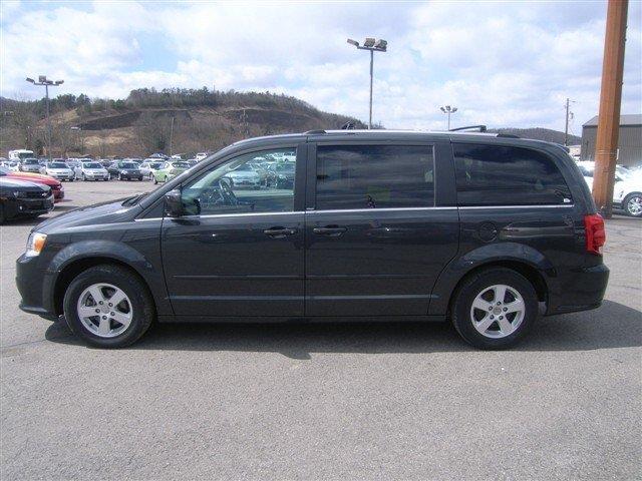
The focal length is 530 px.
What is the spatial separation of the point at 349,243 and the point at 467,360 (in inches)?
54.0

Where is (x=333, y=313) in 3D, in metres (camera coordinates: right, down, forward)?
(0.11, 0.62, 4.51)

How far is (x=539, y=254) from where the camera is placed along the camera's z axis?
177 inches

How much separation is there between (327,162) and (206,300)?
5.05ft

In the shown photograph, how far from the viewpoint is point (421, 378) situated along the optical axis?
4023mm

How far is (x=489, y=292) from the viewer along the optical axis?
4562 millimetres

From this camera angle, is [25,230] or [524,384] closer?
[524,384]

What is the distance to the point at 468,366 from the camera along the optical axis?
426 cm

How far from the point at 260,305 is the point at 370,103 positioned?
71.8 feet

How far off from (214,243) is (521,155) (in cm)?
273

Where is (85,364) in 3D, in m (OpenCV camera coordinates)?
(-1.89, 1.00, 4.28)

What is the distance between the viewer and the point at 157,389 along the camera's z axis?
383cm

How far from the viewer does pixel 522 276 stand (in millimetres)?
4555

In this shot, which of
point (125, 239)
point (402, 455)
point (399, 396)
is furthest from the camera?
point (125, 239)

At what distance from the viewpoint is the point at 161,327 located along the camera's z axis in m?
5.18

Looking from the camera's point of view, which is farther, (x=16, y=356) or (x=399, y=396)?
(x=16, y=356)

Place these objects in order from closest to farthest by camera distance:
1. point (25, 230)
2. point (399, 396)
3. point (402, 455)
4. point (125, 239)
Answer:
point (402, 455)
point (399, 396)
point (125, 239)
point (25, 230)

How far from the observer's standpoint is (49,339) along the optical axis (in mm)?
4859

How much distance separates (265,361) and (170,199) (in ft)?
5.00

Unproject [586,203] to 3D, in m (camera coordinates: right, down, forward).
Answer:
(2.28, -0.31, 4.57)

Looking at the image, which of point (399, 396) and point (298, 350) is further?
point (298, 350)

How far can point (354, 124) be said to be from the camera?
546 centimetres

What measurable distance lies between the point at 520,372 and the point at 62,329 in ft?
13.6
